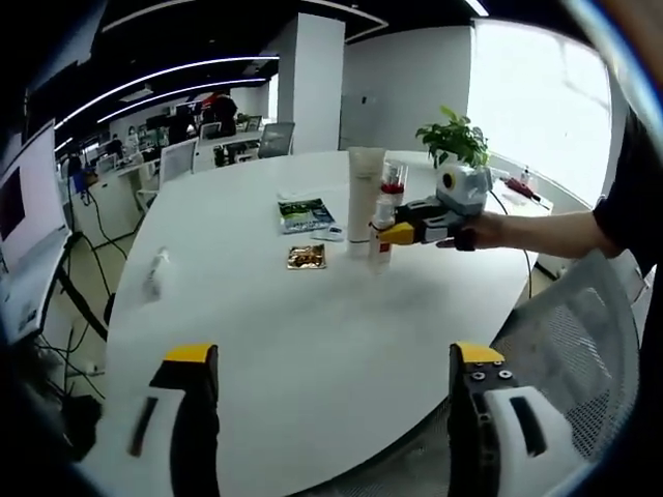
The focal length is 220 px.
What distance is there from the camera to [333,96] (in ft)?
8.221

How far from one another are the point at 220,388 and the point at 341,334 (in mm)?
162

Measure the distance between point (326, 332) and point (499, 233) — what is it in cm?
30.9

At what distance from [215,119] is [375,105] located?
280.9 centimetres

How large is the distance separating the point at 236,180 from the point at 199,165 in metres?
1.617

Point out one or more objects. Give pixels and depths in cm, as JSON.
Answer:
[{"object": "green booklet", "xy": [306, 214], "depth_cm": 49.9}, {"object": "gold packet", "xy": [307, 257], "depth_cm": 37.6}, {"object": "potted plant", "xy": [454, 138], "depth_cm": 83.8}]

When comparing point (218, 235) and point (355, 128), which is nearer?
point (218, 235)

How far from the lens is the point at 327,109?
2589 millimetres

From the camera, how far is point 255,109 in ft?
14.848

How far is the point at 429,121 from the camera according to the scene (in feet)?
7.398

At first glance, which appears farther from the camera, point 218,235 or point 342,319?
point 218,235

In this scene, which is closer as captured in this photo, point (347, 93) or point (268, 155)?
point (268, 155)

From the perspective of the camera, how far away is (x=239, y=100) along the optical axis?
13.776ft

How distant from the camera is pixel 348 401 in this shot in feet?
0.608

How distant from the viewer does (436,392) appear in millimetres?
186

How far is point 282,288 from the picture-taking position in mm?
315

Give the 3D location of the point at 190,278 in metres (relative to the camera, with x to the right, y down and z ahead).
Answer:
(-0.251, 0.051, 0.314)

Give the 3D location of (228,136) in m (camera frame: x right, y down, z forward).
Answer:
(-1.513, -1.584, 2.520)
